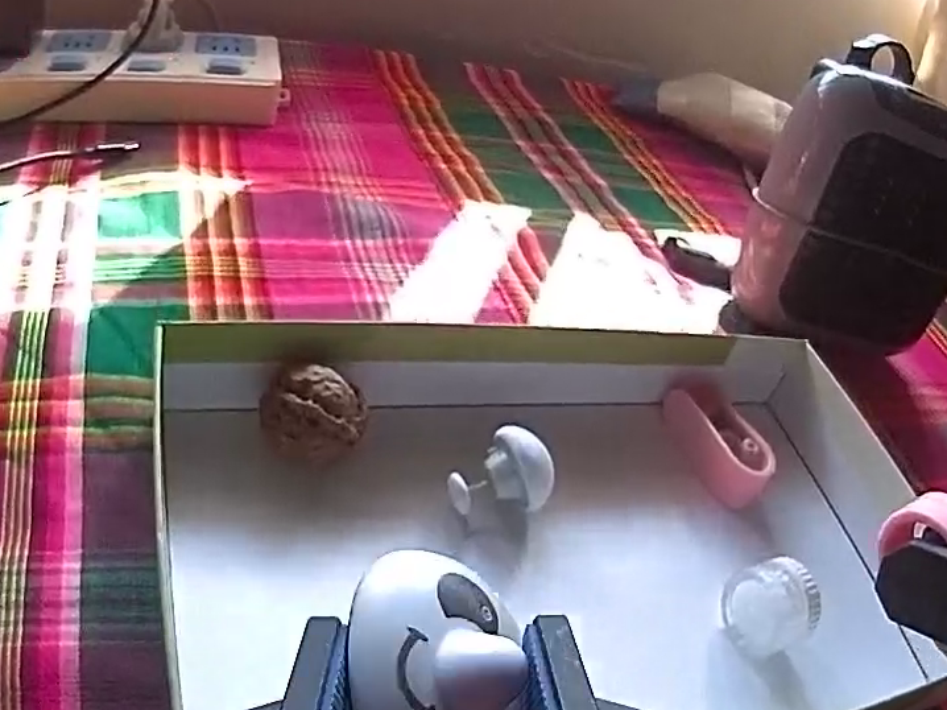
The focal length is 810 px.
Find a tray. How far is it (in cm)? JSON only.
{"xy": [859, 449], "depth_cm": 27.0}
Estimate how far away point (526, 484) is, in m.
0.232
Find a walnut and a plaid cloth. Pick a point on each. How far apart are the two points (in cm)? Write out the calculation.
Walnut: pixel (314, 412), depth ≈ 22.2 cm
Plaid cloth: pixel (15, 383), depth ≈ 23.4 cm
Difference across the image ≈ 10.1 cm
Depth difference = 23.4 − 22.2 = 1.2 cm
Distance = √(difference across the image² + depth difference²) = √(10.1² + 1.2²) = 10.2 cm
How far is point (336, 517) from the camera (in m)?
0.229
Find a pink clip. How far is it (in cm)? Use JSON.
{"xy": [720, 442], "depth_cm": 26.6}
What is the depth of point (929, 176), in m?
0.294
